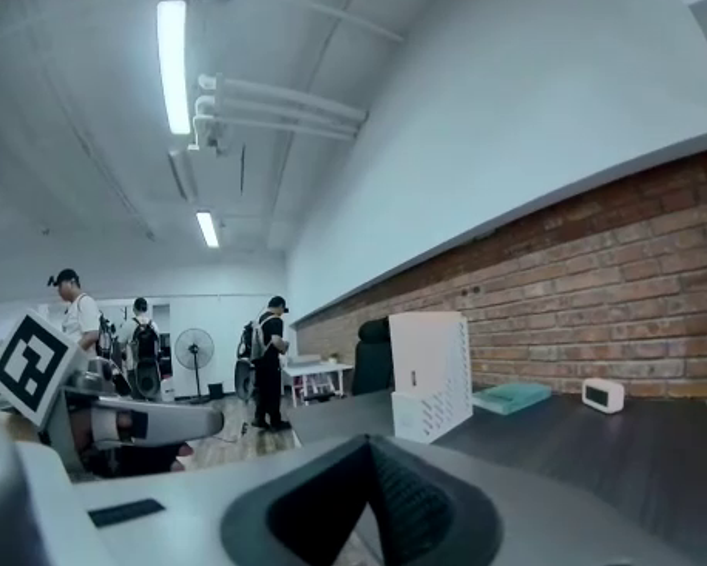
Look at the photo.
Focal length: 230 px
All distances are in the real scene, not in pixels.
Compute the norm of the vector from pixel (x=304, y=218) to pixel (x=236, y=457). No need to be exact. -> 3.3 meters.
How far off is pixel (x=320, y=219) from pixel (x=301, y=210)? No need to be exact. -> 1.1 meters.
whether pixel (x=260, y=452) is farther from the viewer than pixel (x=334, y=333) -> No.
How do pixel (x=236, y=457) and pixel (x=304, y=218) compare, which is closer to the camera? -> Pixel (x=236, y=457).
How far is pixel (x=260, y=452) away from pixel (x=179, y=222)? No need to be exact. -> 4.3 meters.
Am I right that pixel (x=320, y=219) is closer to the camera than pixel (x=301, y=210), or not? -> Yes.
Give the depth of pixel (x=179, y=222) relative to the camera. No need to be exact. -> 4.0 meters.
